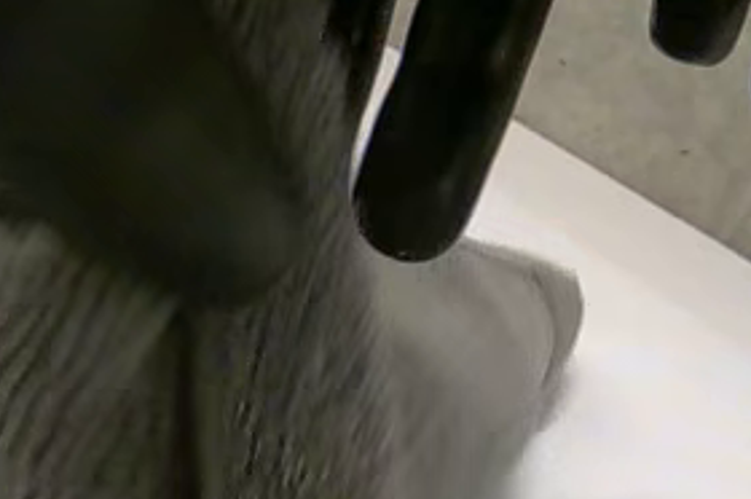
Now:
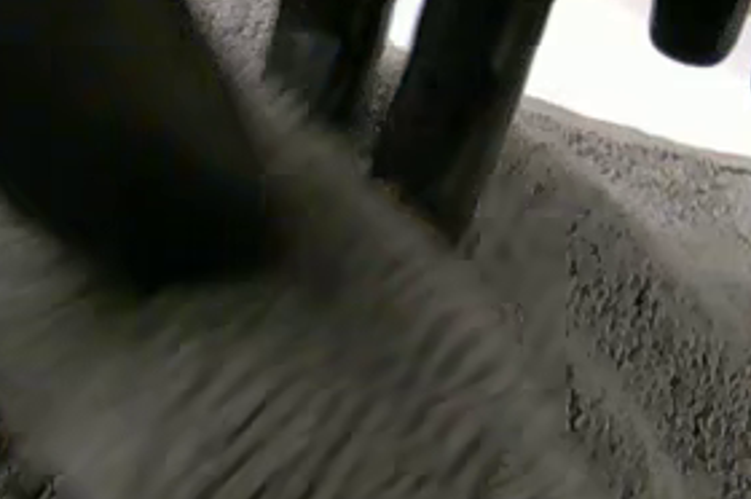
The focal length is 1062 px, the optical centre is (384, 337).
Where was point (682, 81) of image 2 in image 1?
hidden
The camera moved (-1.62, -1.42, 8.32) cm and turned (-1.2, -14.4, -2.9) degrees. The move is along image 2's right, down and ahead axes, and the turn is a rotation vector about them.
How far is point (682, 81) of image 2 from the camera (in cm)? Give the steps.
In image 1: hidden, so can't triangulate
Estimated depth ~ 51.1 cm
